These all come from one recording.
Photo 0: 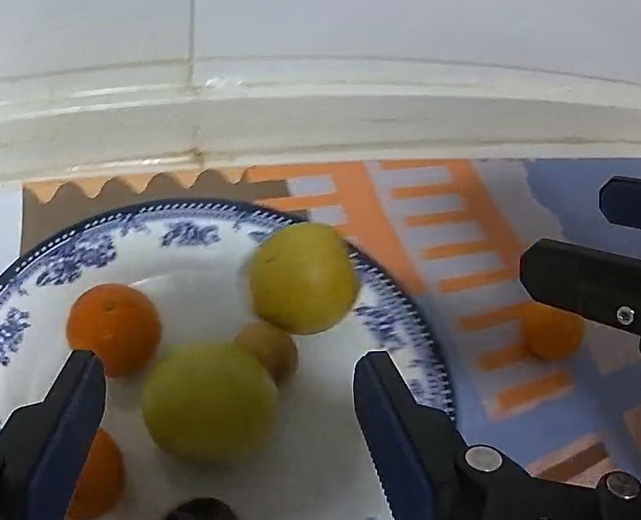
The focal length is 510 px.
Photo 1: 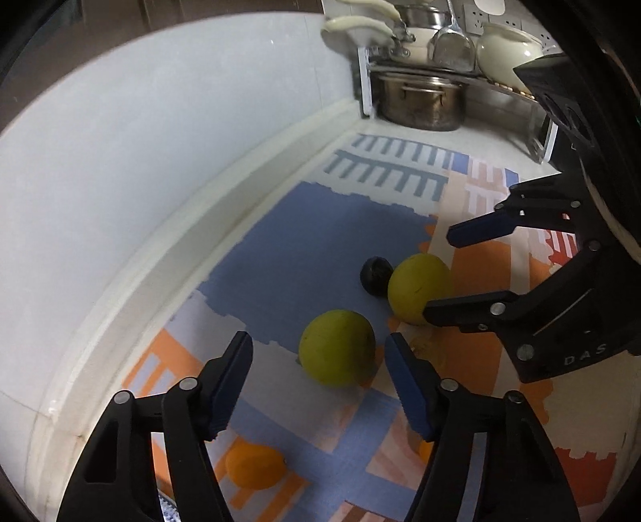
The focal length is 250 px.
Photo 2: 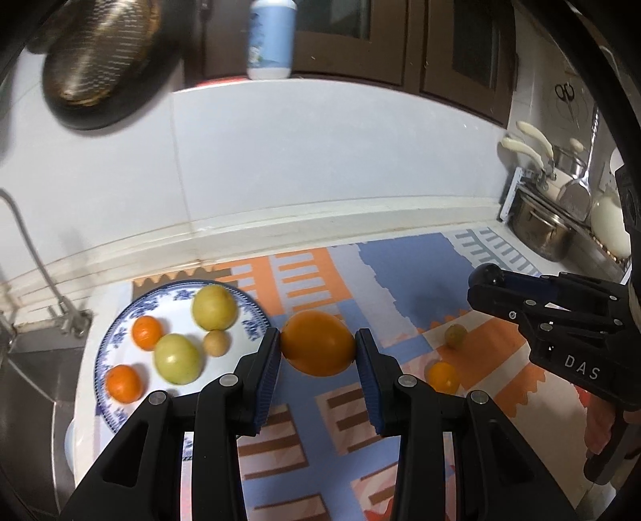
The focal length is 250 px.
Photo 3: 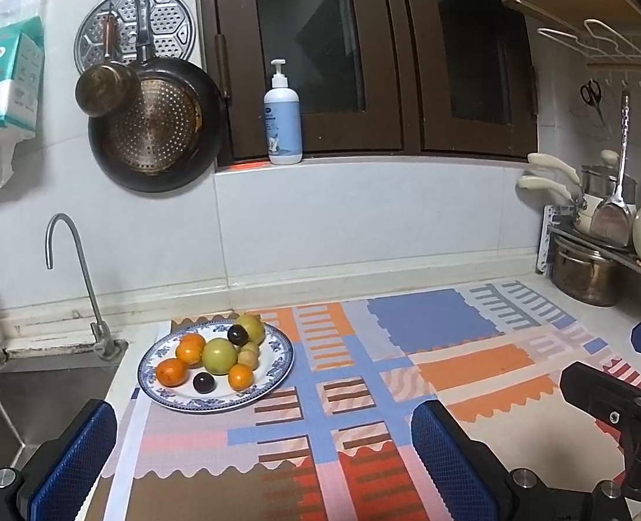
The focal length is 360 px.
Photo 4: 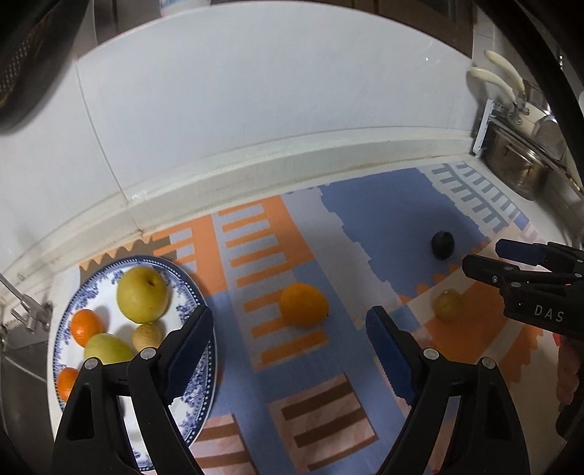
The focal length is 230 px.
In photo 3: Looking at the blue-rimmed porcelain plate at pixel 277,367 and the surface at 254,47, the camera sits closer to the blue-rimmed porcelain plate at pixel 277,367.
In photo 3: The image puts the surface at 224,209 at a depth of 581 millimeters.
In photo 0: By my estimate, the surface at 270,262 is 207 millimeters from the camera.
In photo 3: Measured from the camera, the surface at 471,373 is 433 millimeters away.
